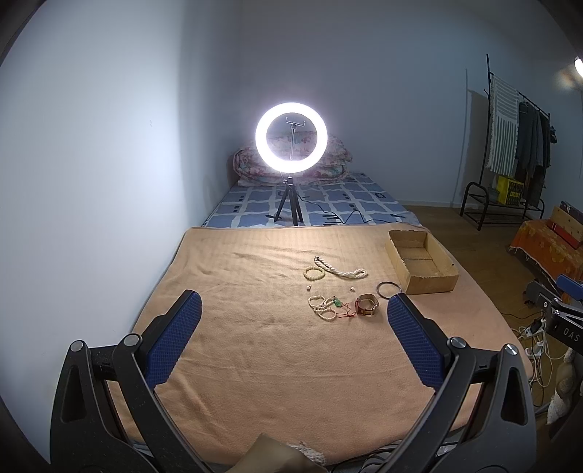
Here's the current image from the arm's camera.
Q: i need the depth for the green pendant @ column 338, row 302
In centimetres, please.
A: 51.6 centimeters
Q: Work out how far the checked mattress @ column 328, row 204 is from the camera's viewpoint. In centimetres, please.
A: 114.0 centimeters
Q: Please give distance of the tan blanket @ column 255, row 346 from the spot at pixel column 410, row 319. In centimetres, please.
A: 39.6 centimeters
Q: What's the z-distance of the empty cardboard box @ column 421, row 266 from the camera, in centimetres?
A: 61.9 centimeters
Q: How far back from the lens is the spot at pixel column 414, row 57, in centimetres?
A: 134.1 centimeters
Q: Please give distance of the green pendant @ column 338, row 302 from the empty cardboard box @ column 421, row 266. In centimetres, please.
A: 31.8 centimeters
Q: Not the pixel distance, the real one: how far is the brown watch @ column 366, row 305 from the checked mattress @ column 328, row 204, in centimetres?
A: 71.0 centimeters
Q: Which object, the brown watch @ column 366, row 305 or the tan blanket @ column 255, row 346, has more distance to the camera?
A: the brown watch
